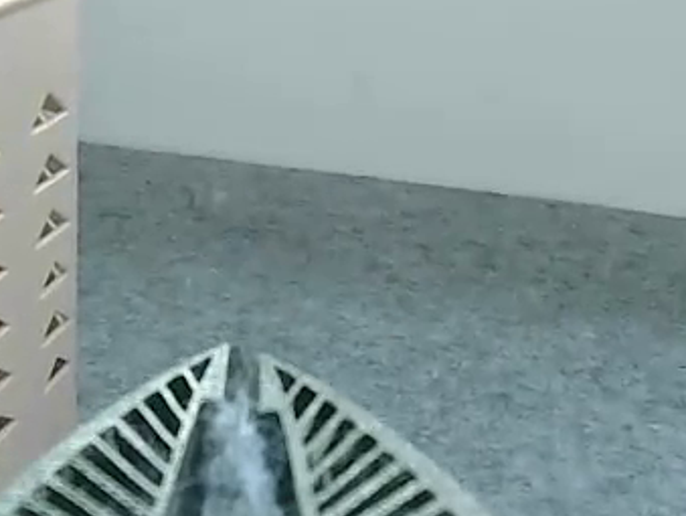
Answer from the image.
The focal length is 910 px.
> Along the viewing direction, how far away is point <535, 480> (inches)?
12 inches
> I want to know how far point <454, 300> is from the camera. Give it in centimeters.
39 centimeters
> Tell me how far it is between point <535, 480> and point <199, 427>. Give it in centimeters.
22 centimeters
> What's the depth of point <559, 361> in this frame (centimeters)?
37 centimeters
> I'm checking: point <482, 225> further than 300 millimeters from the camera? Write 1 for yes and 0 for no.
1
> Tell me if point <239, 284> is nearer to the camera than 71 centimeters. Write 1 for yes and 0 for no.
1
